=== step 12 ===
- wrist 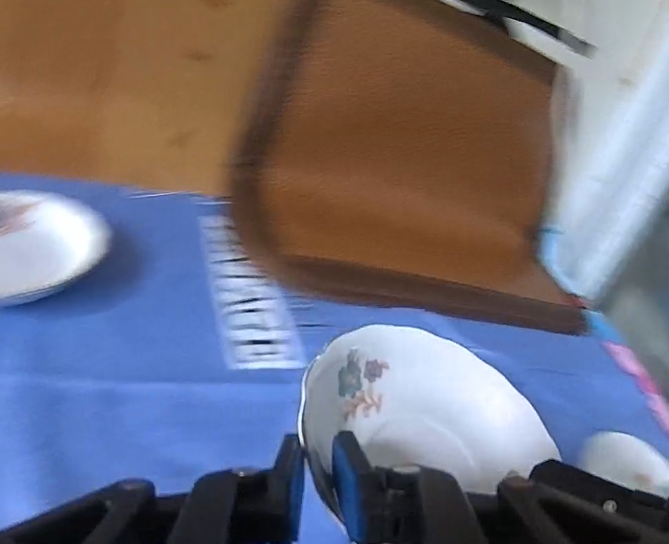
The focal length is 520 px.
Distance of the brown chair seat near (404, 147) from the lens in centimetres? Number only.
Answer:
49.8
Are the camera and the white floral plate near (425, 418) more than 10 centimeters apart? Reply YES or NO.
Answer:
YES
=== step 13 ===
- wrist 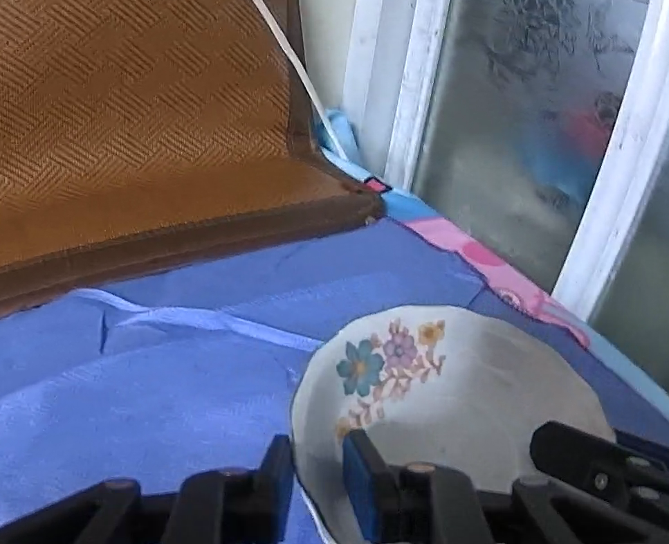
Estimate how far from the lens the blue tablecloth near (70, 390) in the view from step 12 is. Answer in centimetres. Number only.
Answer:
22.1
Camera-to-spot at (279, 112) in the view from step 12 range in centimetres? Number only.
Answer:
45.1
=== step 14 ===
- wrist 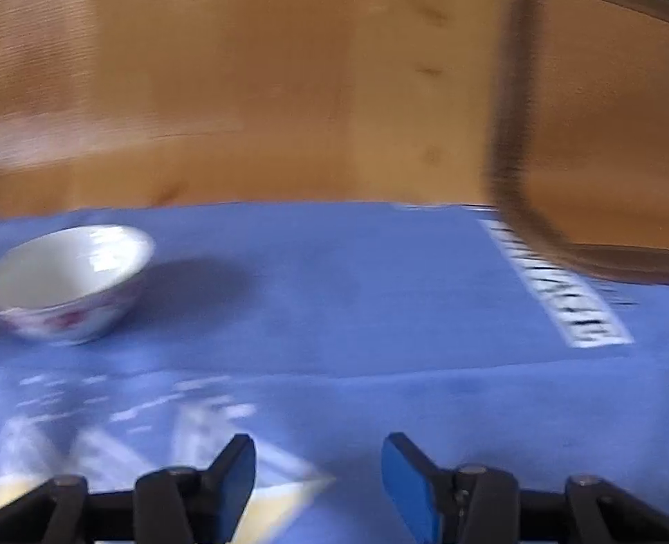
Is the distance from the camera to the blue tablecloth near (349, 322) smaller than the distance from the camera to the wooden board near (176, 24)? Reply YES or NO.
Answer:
YES
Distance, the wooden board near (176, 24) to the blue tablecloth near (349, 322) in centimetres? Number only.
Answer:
32.8
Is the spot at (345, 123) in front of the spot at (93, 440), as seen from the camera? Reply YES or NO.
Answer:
NO
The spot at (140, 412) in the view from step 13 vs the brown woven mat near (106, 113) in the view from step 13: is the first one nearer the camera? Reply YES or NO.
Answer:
YES
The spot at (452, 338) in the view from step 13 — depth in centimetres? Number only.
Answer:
19.5
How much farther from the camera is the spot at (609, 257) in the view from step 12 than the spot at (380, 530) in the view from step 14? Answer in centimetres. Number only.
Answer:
49.6
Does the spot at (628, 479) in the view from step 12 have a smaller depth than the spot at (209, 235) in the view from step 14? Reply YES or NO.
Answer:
YES
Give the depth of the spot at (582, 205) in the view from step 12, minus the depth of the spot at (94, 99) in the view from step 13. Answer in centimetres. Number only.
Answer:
27.5
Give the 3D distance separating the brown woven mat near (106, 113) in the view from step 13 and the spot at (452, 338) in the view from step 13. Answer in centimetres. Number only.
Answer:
34.3
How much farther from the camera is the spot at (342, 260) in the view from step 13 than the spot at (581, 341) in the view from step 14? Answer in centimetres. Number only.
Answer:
7.7
